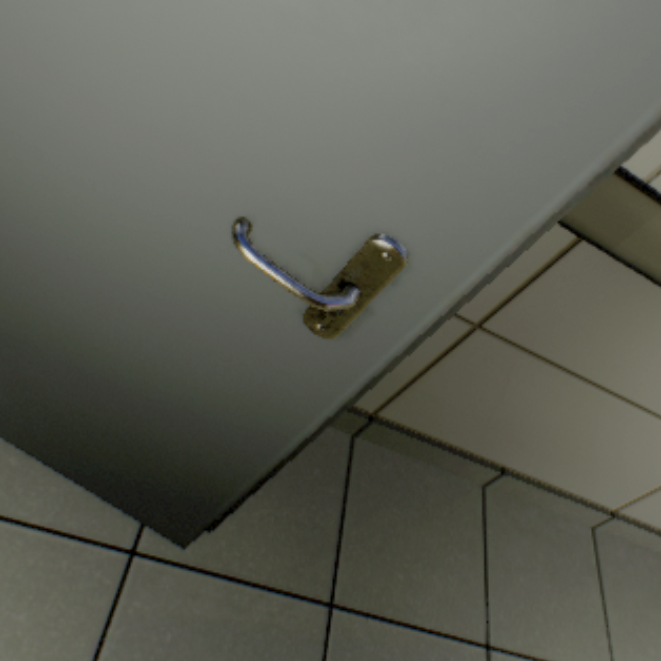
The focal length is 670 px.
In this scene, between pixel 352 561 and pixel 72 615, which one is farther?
pixel 352 561

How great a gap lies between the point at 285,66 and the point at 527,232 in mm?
364

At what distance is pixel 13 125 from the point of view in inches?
40.4

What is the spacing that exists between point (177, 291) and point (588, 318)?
3.30ft

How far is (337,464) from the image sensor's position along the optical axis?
2.03 m

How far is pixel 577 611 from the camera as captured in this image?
218cm

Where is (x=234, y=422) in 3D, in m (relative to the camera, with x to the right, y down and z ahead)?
(-0.16, 0.16, 1.31)

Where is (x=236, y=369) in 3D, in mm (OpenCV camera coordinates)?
(-148, 58, 1207)

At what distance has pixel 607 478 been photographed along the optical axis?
2.18 m

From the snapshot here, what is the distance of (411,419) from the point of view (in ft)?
6.72

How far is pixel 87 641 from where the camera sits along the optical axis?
154cm

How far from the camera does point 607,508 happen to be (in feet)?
7.65

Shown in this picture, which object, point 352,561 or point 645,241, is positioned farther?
point 352,561

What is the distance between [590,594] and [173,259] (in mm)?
1870

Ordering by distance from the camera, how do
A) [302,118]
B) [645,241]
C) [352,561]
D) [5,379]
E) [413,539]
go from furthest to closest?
[413,539] → [352,561] → [5,379] → [645,241] → [302,118]

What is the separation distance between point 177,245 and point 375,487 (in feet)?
3.96

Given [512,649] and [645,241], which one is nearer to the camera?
[645,241]

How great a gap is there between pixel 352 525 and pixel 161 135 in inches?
52.0

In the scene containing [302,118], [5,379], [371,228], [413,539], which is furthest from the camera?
[413,539]

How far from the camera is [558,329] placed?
5.44ft

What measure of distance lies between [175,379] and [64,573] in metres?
0.57

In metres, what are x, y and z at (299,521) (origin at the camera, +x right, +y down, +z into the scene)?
(-0.06, 0.49, 1.89)

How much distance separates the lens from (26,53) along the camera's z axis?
0.94 metres
